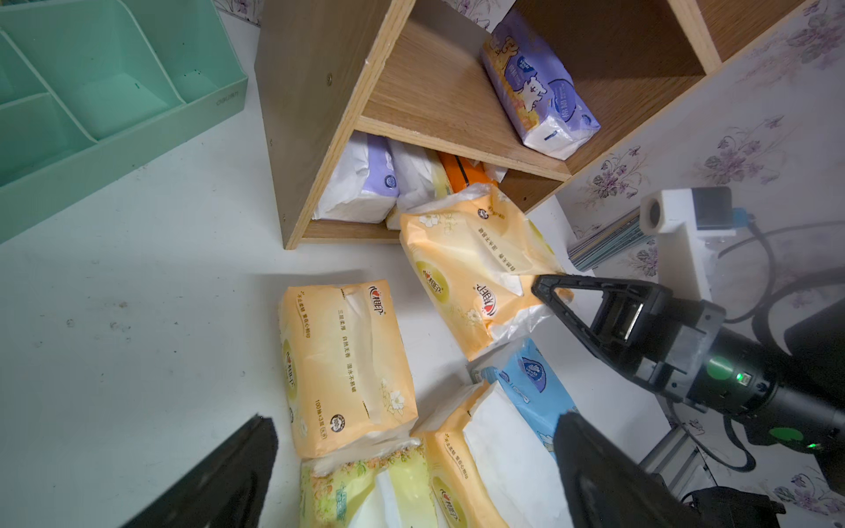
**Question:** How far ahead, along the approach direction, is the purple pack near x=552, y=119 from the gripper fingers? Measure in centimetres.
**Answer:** ~27.1 cm

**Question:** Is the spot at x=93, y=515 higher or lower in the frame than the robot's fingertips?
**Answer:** lower

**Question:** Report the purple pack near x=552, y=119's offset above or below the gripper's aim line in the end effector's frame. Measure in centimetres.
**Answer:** 7.1 cm up

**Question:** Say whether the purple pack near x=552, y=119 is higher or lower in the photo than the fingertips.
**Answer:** higher

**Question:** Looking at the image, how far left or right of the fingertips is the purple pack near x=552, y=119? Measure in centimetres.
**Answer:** 14.0 cm right

